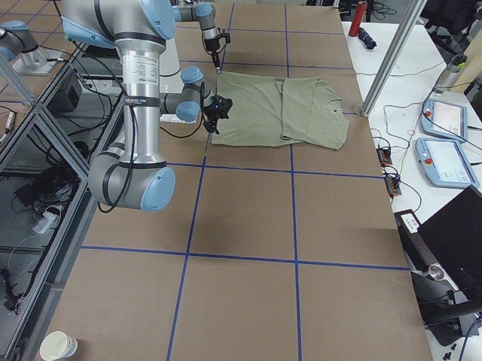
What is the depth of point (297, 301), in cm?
92.9
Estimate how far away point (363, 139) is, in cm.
134.4
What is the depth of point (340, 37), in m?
1.878
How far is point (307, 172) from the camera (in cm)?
122.9
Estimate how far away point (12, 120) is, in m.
1.428
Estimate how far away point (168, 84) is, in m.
1.307
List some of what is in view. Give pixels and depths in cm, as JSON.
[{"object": "red water bottle", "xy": [357, 20], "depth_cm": 198.9}, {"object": "black laptop", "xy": [455, 232], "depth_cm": 86.1}, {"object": "grey water bottle", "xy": [450, 72], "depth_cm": 159.4}, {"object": "dark blue folded umbrella", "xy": [364, 37], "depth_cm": 201.8}]
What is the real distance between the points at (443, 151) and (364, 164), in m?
0.499
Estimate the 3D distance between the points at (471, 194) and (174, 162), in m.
1.068
